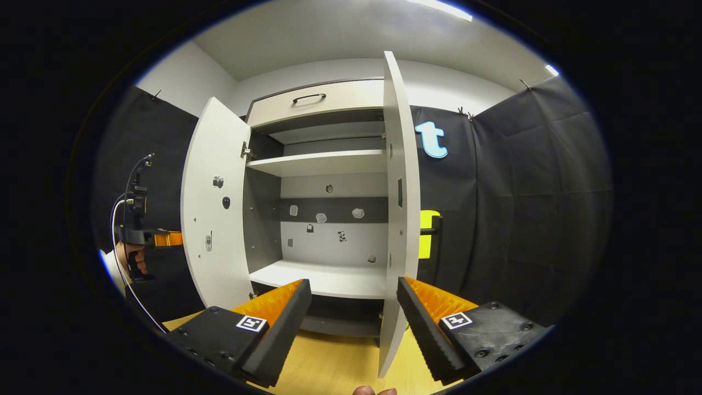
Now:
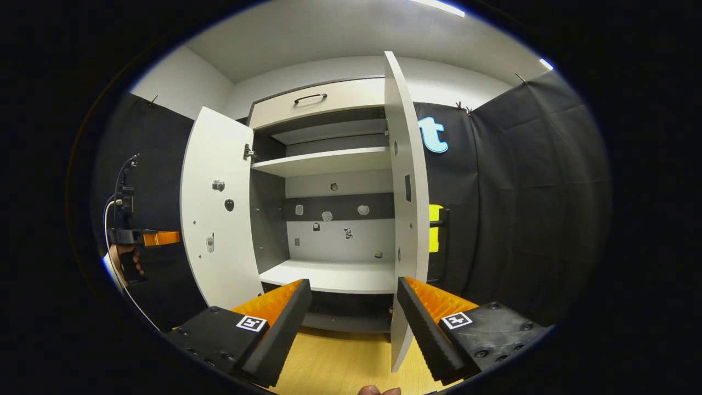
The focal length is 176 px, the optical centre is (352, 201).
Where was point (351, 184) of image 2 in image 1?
[347, 186]
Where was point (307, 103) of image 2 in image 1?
[306, 103]
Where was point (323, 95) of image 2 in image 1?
[322, 95]
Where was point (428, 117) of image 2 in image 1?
[428, 122]
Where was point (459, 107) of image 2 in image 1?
[460, 113]
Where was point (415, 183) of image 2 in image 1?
[406, 188]
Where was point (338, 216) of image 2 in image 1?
[332, 219]
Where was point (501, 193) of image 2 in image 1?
[499, 201]
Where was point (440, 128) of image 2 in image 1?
[440, 133]
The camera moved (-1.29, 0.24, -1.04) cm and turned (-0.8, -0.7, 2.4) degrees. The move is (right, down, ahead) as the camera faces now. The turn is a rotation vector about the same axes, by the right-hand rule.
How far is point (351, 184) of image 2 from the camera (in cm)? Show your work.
In image 1: (347, 186)
Lens distortion: small
With the camera's turn undone = (347, 186) rotated by (0.8, 0.7, -2.4) degrees = (348, 184)
Shift in x = 348 - 351 = -3 px, too small to triangulate
Depth ~ 84.7 cm
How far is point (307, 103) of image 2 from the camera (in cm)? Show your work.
In image 1: (306, 103)
Lens distortion: too large to triangulate
Depth ~ 51.3 cm
